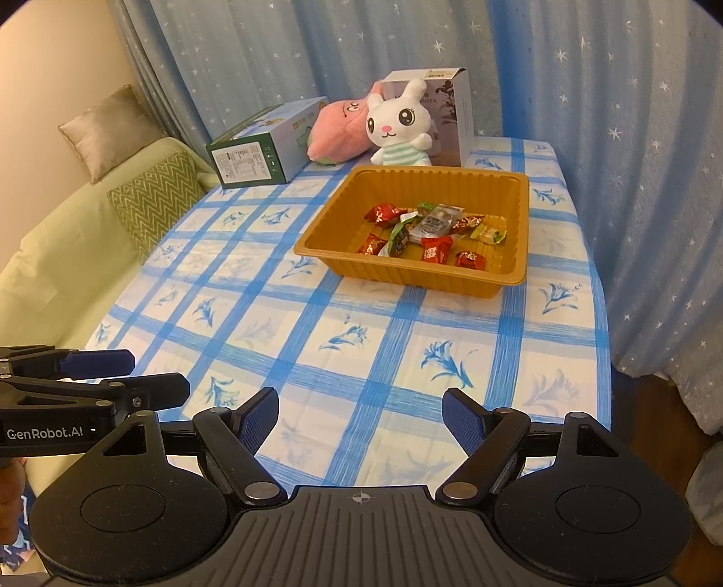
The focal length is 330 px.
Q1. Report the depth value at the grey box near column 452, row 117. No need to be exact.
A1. 51 cm

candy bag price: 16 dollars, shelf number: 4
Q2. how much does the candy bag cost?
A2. 16 dollars

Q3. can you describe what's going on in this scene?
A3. a black gripper is reaching toward a table covered with a blue and white checked cloth. on the table there's an orange tray of wrapped candies, with a white bunny toy, a pink plush and a couple of boxes behind it. there are blue starry curtains at the back and a pale green sofa with cushions on the left.

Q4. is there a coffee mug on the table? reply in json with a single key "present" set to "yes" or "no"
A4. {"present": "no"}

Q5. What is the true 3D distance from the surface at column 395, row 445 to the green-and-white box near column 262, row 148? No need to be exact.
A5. 63 cm

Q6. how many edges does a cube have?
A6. 12 edges

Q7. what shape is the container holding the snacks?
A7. rectangular with rounded corners

